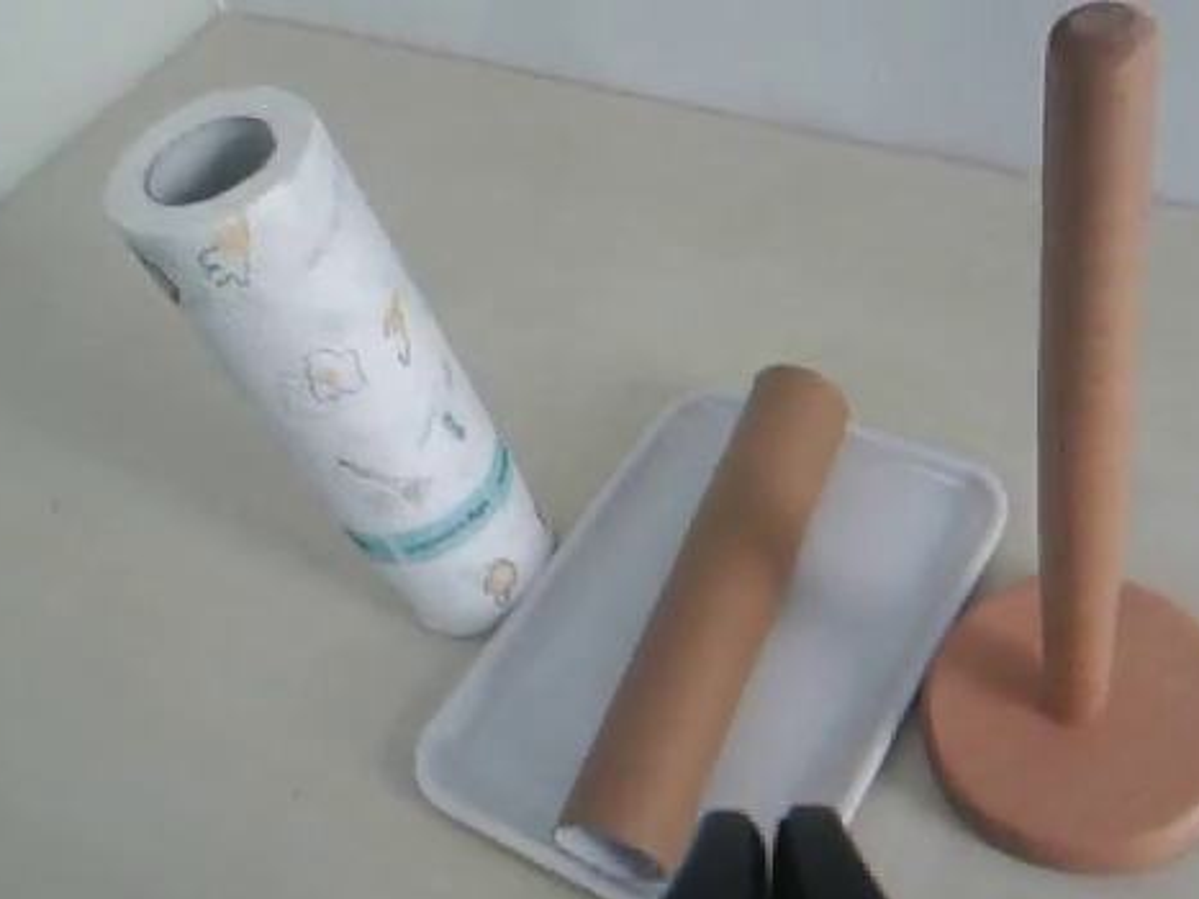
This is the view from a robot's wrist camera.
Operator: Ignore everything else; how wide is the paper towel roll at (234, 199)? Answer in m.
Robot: 0.077 m
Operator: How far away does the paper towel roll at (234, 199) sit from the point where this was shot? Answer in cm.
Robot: 43.6 cm
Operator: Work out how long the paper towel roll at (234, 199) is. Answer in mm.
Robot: 247 mm
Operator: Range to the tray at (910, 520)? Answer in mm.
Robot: 613 mm
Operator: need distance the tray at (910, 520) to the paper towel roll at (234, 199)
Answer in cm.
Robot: 32.3 cm
